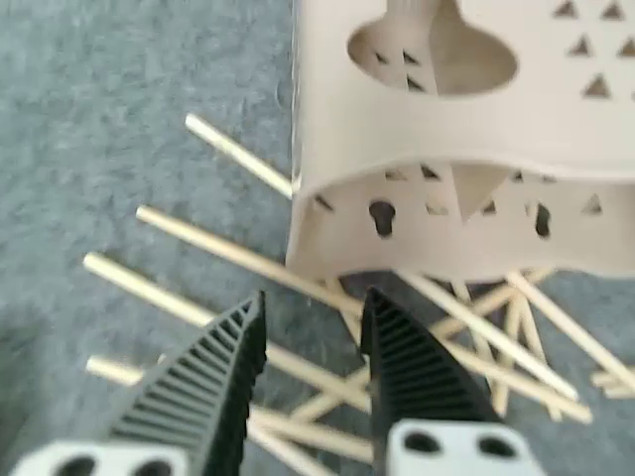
Question: Where along the depth axis is pixel [547, 389], counting from the camera?
Answer: ~179 mm

Question: What's the z-distance of pixel [117, 344] from the camera?
Answer: ~177 mm

Question: Please estimate how far pixel [117, 344] lies from pixel [547, 389].
Answer: ~171 mm

Question: What's the range from the camera to pixel [548, 259]?
Answer: ~189 mm

Question: Is pixel [78, 459] nearer to the point the photo was taken from than pixel [74, 76]?
Answer: yes

Question: Please tell me the depth of pixel [528, 180] as seen from the camera.
Answer: ~196 mm

Question: Let me check the distance from pixel [528, 180] to pixel [74, 76].
Answer: ~209 mm

